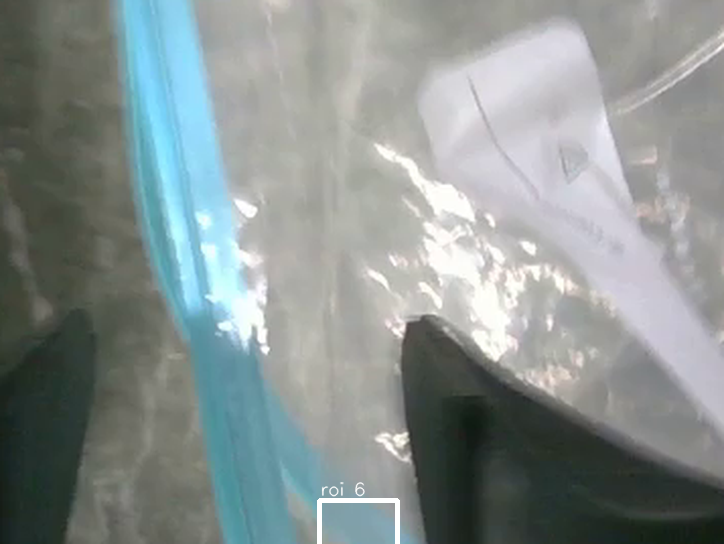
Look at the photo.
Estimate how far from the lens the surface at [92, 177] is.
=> The estimated depth of the surface at [92, 177] from the camera is 29 cm.
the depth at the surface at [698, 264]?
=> The camera sees the surface at [698, 264] at a depth of 24 cm.
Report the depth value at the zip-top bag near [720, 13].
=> The zip-top bag near [720, 13] lies at roughly 22 cm from the camera.
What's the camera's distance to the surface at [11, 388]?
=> The depth at the surface at [11, 388] is 11 cm.
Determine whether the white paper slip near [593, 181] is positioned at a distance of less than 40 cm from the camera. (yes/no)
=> Yes
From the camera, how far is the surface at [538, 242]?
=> The depth at the surface at [538, 242] is 25 cm.
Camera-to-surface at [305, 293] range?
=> The surface at [305, 293] is at a depth of 28 cm.
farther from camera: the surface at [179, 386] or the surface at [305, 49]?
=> Measured from the camera, the farther of the surface at [179, 386] and the surface at [305, 49] is the surface at [179, 386].
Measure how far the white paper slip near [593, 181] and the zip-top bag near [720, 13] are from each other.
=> The distance of the white paper slip near [593, 181] from the zip-top bag near [720, 13] is about 5 cm.
